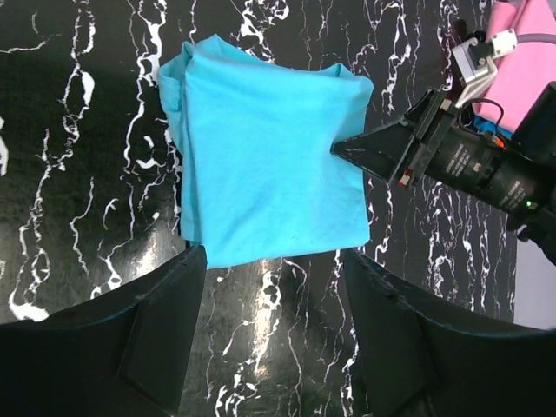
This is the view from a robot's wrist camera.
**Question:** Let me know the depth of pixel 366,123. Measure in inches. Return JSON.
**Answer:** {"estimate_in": 17.7}

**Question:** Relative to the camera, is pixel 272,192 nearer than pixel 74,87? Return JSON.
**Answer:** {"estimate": false}

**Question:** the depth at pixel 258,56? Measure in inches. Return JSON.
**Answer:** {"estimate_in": 14.3}

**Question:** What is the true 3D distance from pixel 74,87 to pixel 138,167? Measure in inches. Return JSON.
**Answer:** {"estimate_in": 3.2}

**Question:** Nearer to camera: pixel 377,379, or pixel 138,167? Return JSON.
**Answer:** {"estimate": "pixel 377,379"}

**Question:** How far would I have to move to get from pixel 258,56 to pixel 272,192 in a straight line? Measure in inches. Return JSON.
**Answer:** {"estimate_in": 5.9}

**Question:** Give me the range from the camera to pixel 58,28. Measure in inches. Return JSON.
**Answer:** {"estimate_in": 10.6}

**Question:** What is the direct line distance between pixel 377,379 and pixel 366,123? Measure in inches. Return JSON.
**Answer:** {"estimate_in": 15.6}

